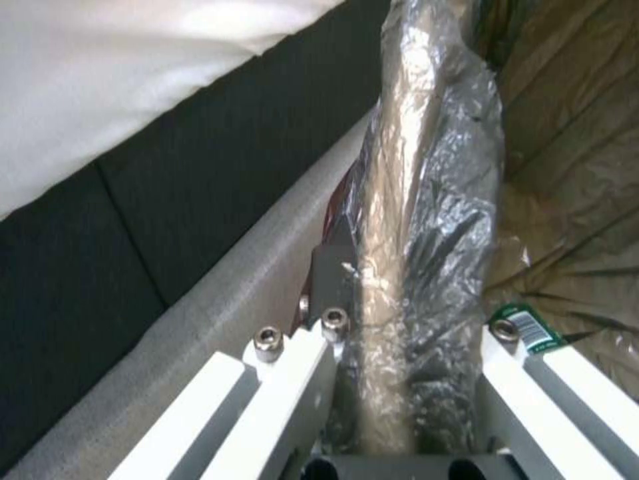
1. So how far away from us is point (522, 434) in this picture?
approximately 7.3 centimeters
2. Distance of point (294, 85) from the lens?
approximately 29.7 centimeters
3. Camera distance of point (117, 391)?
approximately 23.4 centimeters
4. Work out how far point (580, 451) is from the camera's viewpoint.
approximately 6.6 centimeters
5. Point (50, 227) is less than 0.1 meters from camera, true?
nope
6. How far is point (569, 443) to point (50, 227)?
approximately 25.8 centimeters
